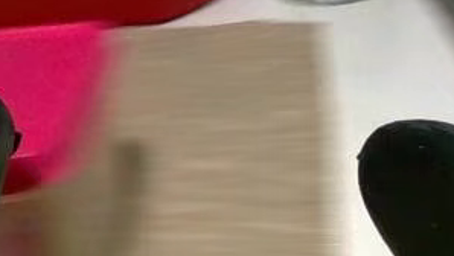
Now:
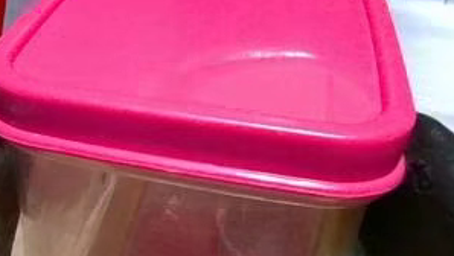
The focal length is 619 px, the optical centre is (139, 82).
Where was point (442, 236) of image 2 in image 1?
on the gripper
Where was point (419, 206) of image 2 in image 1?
on the gripper
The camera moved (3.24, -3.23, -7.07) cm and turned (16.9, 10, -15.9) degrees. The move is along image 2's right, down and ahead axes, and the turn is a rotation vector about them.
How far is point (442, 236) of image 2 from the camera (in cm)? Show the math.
In image 1: it moves with the camera, so can't triangulate
Depth: about 7.1 cm
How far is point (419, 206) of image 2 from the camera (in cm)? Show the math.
In image 1: it moves with the camera, so can't triangulate
Depth: about 7.7 cm
